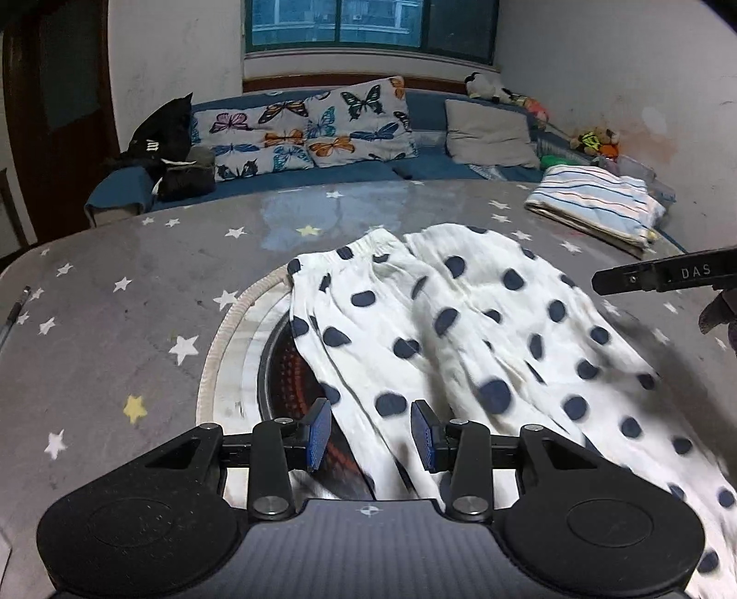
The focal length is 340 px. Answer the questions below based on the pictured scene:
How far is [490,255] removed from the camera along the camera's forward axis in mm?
274

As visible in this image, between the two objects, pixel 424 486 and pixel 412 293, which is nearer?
pixel 424 486

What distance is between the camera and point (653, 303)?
309mm

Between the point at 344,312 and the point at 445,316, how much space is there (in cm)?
8.6

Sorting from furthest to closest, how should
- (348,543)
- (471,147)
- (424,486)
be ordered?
(471,147) → (424,486) → (348,543)

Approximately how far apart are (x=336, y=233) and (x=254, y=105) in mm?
1594

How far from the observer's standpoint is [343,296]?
277mm

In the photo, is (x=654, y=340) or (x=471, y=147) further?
(x=471, y=147)

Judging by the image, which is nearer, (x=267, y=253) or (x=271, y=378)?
(x=271, y=378)

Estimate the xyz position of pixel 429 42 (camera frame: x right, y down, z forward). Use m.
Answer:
(0.479, -2.312, 2.097)

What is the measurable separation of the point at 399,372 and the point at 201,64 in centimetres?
206.2

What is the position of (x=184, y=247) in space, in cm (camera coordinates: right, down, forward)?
(-21.0, -8.6, 33.9)

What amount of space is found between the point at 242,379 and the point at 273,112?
1.712 meters

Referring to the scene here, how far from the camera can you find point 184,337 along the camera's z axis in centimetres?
24.0

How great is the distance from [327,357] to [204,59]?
2.032 m

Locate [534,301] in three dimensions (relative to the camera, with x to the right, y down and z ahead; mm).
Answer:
(132, -18, 259)

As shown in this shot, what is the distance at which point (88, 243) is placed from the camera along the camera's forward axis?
0.356m

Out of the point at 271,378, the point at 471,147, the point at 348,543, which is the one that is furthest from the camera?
the point at 471,147

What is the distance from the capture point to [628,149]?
144.7 cm

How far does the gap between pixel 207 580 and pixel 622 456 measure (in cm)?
23.5

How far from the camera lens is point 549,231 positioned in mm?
413

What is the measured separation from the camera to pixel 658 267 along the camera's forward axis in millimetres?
154

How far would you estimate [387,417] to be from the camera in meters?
0.193
